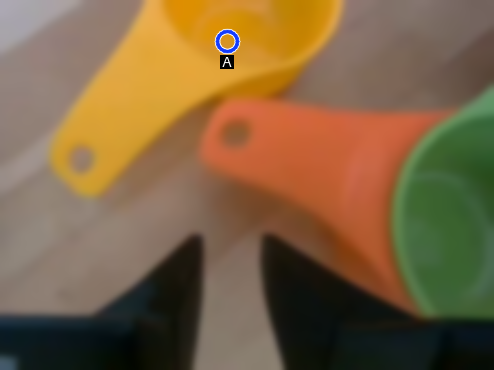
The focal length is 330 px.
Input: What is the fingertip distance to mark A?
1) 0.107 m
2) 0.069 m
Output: 1)
